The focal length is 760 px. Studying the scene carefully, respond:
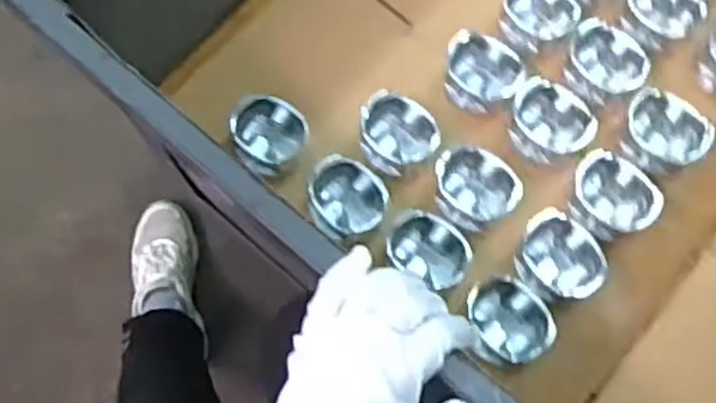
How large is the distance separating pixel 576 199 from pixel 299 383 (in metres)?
0.37

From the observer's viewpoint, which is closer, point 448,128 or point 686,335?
point 686,335

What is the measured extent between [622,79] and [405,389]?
438 mm

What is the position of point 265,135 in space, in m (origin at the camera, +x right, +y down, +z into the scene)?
(-0.092, -0.065, 0.748)

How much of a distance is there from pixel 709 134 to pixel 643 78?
0.08 m

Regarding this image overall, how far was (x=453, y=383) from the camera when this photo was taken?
18.59 inches

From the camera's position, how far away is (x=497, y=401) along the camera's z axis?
1.523ft

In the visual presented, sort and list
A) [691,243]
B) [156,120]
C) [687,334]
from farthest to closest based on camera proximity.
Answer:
[691,243], [687,334], [156,120]

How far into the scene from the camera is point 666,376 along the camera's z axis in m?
0.66

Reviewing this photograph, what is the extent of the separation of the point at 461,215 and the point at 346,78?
203 millimetres

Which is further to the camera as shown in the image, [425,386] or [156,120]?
[156,120]

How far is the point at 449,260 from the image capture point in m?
0.72

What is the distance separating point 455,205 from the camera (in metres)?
0.71

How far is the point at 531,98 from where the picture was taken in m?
0.76

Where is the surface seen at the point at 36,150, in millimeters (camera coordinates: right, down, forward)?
(-557, -90, 1301)

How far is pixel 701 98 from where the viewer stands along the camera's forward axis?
2.556ft

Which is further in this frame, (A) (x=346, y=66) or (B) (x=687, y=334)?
(A) (x=346, y=66)

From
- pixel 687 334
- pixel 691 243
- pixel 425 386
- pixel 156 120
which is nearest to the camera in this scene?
pixel 425 386

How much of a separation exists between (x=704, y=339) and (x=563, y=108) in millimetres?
239

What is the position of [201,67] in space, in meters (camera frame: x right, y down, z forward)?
(-0.168, -0.144, 0.807)

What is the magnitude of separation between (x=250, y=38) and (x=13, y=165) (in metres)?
0.66

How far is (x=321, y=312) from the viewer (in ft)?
1.57

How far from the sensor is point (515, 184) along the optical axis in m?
0.71
